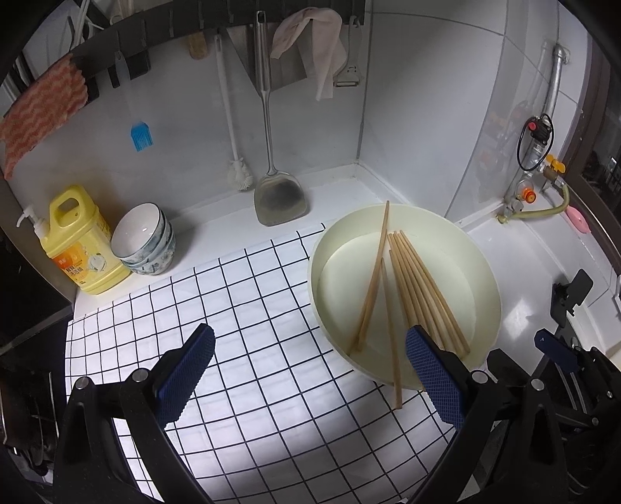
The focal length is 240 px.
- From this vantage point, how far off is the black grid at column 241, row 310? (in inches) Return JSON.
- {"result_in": 14}
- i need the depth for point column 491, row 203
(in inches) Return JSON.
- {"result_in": 18}
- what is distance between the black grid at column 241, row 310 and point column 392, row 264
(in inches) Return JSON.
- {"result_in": 10}
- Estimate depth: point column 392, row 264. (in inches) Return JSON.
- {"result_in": 15}
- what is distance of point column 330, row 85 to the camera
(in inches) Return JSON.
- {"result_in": 12}
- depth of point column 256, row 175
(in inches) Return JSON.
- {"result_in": 18}
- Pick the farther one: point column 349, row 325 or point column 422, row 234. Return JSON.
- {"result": "point column 422, row 234"}
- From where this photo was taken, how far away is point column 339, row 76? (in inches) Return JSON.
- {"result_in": 12}
